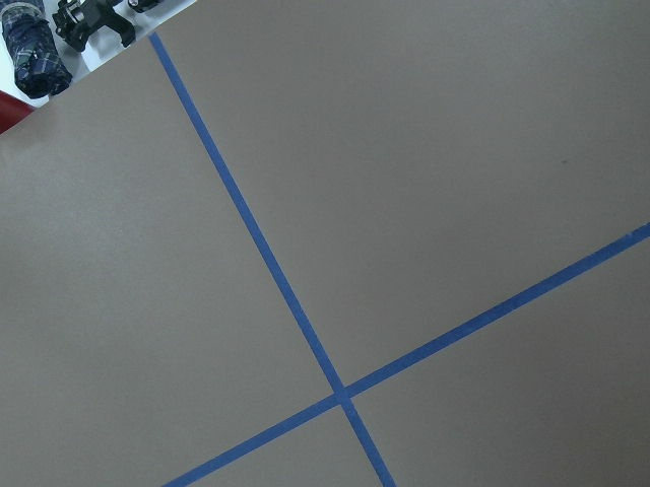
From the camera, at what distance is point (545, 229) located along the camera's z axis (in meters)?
0.386

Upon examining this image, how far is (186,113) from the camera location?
456 millimetres

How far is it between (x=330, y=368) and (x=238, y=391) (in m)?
0.086

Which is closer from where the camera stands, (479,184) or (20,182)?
(479,184)

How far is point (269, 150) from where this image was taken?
1.431 feet

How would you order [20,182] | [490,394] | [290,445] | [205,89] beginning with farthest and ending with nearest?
1. [20,182]
2. [205,89]
3. [290,445]
4. [490,394]

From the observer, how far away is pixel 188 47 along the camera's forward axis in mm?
462

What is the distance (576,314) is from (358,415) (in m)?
0.196

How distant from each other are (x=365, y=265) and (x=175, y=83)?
0.257 metres

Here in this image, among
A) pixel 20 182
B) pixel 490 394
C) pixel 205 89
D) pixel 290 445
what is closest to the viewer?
pixel 490 394

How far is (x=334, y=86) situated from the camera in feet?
1.412

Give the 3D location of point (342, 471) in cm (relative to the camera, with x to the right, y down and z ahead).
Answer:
(1.5, 19.0, 39.8)

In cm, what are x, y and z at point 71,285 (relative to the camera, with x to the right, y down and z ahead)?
(-24.8, 3.9, 46.2)

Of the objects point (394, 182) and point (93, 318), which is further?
point (93, 318)

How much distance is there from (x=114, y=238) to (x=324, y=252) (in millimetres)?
208

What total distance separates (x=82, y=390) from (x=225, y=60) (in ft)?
1.128

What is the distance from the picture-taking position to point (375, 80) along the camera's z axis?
42.4 cm

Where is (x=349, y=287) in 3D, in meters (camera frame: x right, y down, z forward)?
(0.021, 0.036, 0.411)

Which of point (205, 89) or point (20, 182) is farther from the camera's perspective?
point (20, 182)

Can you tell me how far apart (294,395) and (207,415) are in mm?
83

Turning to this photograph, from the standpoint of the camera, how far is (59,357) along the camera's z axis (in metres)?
0.457

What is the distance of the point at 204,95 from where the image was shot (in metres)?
0.454

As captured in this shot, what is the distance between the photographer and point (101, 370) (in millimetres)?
448
